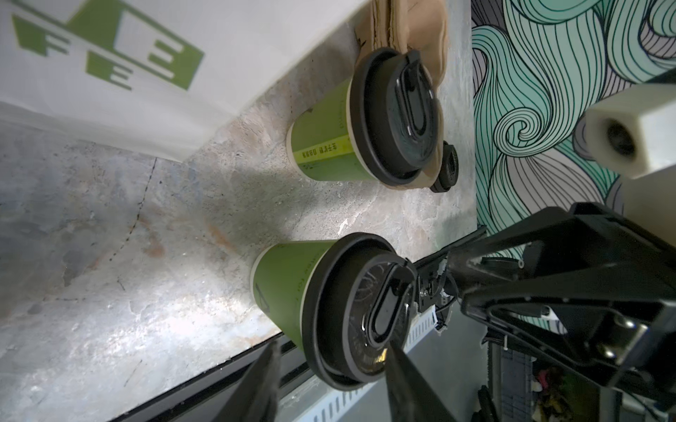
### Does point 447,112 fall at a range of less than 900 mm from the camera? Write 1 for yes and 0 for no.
1

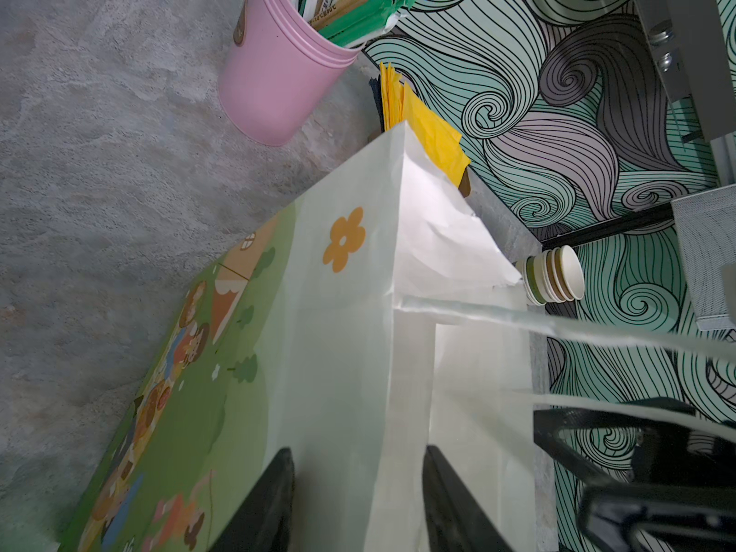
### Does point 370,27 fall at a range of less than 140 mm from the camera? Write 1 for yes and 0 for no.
0

